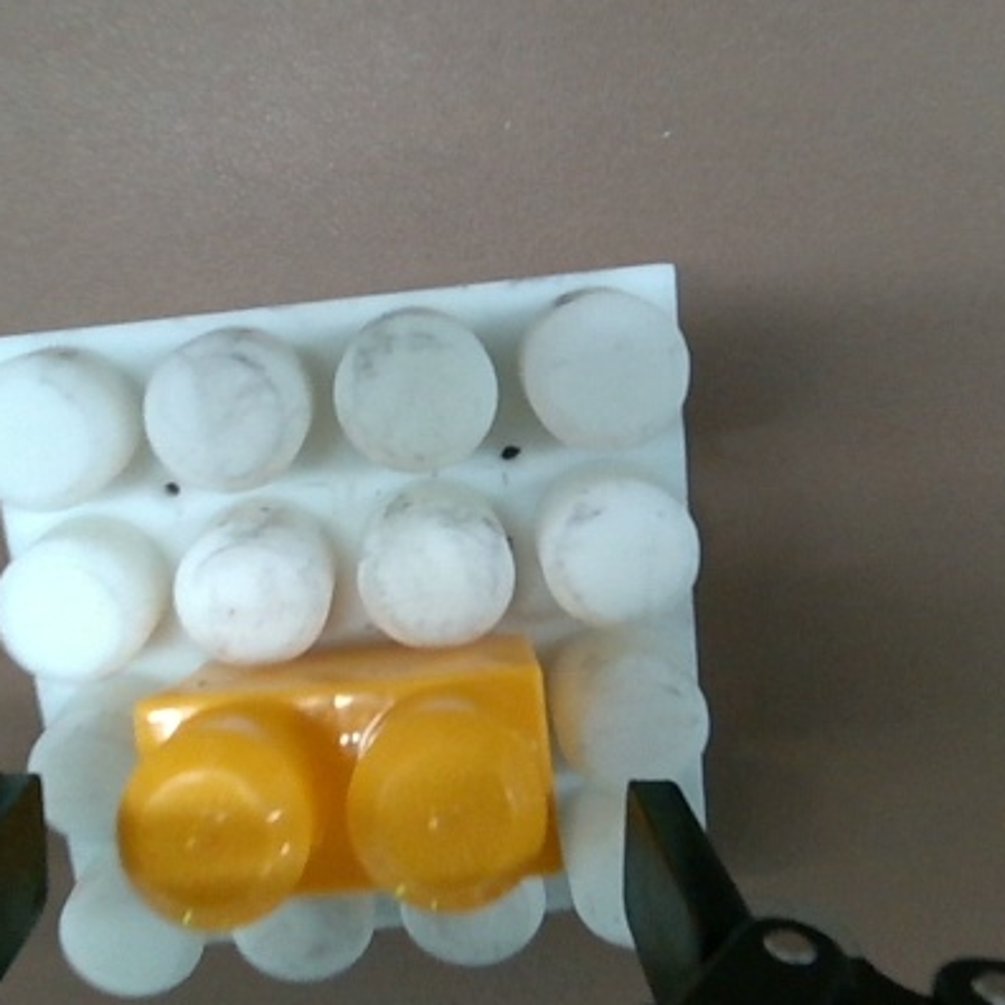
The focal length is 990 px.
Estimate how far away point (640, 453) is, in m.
0.177
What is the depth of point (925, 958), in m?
0.205
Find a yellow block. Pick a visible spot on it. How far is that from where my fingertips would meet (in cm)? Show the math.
Where the fingertips would meet: at (339, 799), depth ~ 16.4 cm
Yellow block: at (338, 770), depth ~ 15.4 cm
Ahead = object depth - fingertip depth = 15.4 - 16.4 = -1.0 cm
Right of the fingertips ~ 0.1 cm
Down from the fingertips ~ -0.8 cm
Straight-line distance = sqrt(ahead**2 + right**2 + down**2) = sqrt((-1.0)**2 + 0.1**2 + (-0.8)**2) = 1.3 cm
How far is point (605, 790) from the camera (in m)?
0.172
